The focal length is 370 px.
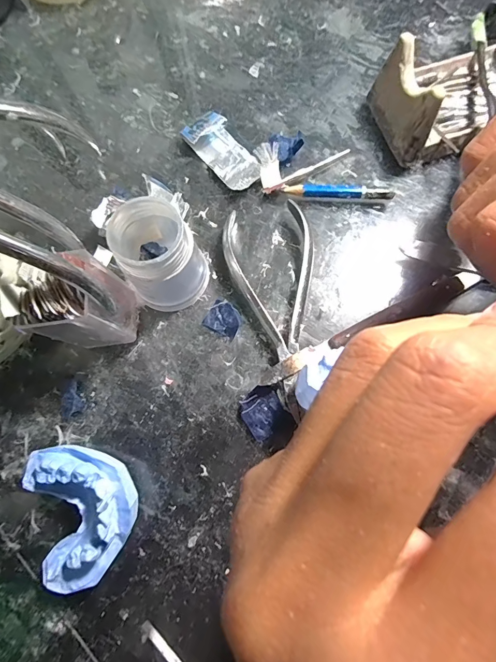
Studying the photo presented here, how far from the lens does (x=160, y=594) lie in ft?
0.564

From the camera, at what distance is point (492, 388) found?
49mm

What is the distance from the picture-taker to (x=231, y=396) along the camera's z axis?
0.658 feet

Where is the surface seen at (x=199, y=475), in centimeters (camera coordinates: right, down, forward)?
(-2.5, 7.4, 18.8)

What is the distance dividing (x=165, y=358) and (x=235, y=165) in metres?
0.132

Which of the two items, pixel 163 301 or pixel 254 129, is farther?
pixel 254 129

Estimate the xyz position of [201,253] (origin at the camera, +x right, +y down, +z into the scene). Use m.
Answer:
(-0.028, -0.046, 0.225)

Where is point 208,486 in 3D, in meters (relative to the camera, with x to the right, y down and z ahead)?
(-0.020, 0.080, 0.188)

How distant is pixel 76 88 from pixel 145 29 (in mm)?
71

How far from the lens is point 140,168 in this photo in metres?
0.248

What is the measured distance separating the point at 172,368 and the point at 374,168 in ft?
0.585

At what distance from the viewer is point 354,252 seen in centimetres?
22.3

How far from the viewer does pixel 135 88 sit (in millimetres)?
267

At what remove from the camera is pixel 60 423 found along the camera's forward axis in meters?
0.199

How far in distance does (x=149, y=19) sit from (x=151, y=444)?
310 mm

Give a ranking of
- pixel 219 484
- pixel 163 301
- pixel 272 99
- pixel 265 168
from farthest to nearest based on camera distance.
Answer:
pixel 272 99 → pixel 265 168 → pixel 163 301 → pixel 219 484

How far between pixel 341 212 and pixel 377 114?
0.075m

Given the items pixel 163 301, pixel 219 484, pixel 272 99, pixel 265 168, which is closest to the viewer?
pixel 219 484

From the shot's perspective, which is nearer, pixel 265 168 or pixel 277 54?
pixel 265 168

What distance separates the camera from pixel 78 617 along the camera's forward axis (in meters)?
0.173

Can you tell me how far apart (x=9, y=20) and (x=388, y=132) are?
0.297 meters

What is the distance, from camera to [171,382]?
8.03 inches
